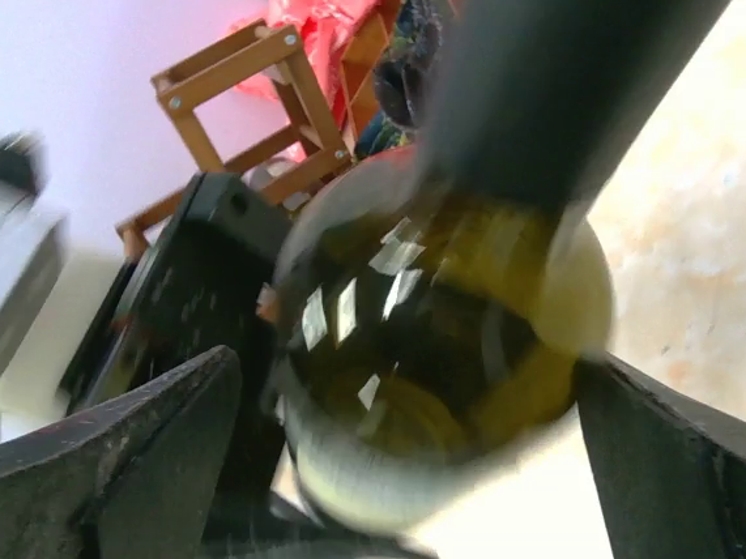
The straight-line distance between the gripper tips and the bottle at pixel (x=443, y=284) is 4.0 cm.
